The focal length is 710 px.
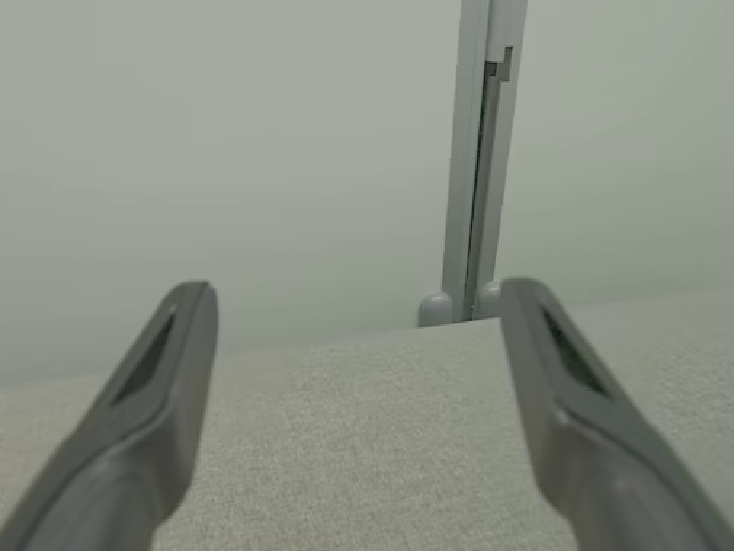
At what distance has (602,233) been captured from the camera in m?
0.815

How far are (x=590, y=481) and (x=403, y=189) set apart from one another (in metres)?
0.653

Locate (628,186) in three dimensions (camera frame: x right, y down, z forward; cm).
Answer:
(29.5, -10.0, 79.5)

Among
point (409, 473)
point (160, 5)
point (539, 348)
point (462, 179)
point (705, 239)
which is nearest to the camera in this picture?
point (539, 348)

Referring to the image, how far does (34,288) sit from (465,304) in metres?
0.446

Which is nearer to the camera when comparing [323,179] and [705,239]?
[323,179]

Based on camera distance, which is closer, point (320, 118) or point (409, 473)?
point (409, 473)

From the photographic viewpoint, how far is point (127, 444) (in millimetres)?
76

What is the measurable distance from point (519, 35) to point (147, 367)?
67.2cm

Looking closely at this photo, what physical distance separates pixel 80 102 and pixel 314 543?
457 mm

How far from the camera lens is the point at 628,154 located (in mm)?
777

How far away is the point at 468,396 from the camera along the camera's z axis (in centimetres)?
39.9

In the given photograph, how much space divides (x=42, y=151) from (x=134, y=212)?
0.306 feet

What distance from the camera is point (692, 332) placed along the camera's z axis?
1.554ft

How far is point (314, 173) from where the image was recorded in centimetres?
68.8

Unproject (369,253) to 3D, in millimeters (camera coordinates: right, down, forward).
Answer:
(4, -23, 743)

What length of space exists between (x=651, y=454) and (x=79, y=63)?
0.614 meters

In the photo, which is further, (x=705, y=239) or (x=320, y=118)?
(x=705, y=239)

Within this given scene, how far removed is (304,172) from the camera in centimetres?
68.5

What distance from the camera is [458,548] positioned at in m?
0.294

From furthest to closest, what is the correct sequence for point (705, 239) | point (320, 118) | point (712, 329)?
point (705, 239)
point (320, 118)
point (712, 329)

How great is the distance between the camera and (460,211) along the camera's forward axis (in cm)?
75.5

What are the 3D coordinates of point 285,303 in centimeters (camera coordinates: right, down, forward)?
(-8.3, 2.9, 73.9)
